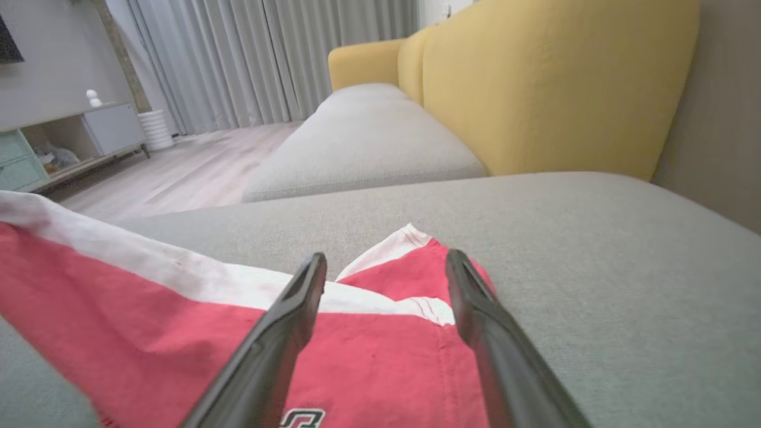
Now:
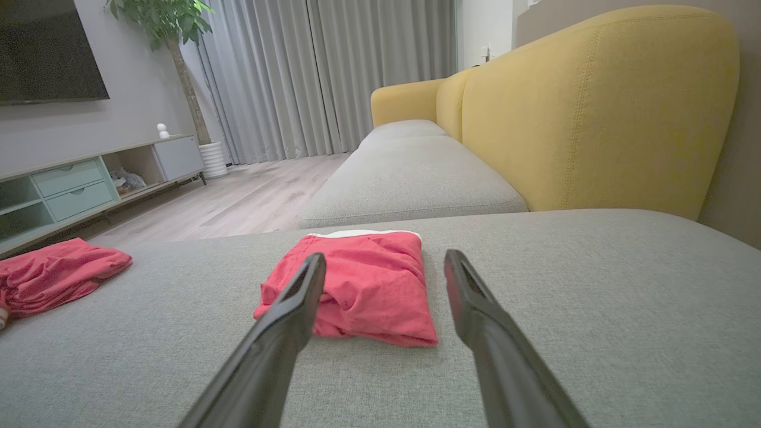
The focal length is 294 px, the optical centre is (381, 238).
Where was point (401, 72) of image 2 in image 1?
[360, 32]
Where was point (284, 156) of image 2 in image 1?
[237, 124]
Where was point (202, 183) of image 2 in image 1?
[145, 156]
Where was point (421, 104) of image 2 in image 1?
[382, 67]
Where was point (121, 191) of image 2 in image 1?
[50, 169]
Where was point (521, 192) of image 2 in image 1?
[479, 156]
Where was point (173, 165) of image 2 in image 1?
[108, 137]
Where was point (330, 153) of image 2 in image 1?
[288, 120]
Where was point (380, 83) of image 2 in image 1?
[338, 43]
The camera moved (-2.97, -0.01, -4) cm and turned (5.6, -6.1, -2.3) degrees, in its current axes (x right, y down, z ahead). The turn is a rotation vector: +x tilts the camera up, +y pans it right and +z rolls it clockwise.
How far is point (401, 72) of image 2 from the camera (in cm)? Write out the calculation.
In image 1: (360, 32)
Lens distortion: small
Corrected for the turn = (360, 32) rotated by (-5.6, 6.1, 2.3) degrees = (399, 72)
Disparity in x = 399 − 401 = -2 px, too small to triangulate
Depth by eye ≈ 340.6 cm
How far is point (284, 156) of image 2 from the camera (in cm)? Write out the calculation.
In image 1: (237, 124)
Lens distortion: small
Corrected for the turn = (237, 124) rotated by (-5.6, 6.1, 2.3) degrees = (282, 155)
Disparity in x = 282 − 284 = -2 px, too small to triangulate
Depth by eye ≈ 391.4 cm
